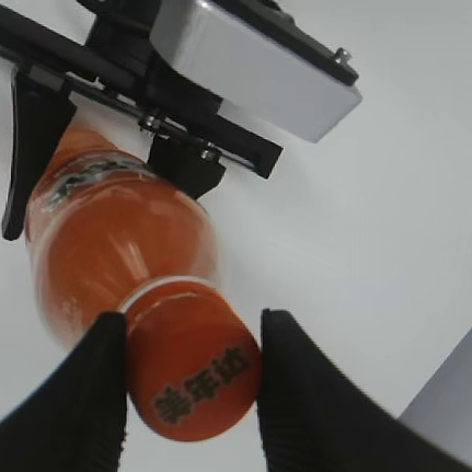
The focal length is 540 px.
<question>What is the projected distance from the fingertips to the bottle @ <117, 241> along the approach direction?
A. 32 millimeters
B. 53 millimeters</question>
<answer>A</answer>
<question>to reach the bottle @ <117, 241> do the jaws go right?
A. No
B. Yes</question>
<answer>A</answer>
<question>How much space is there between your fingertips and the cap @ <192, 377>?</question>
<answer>12 millimeters</answer>
